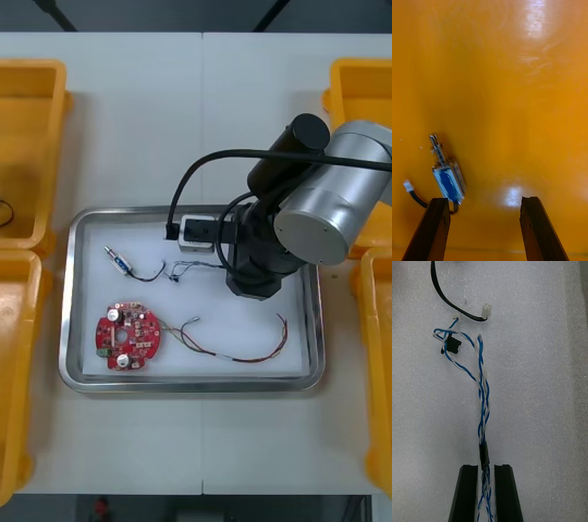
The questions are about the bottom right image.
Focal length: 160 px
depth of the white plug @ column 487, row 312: 10.7 cm
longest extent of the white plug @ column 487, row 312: 1.0 cm
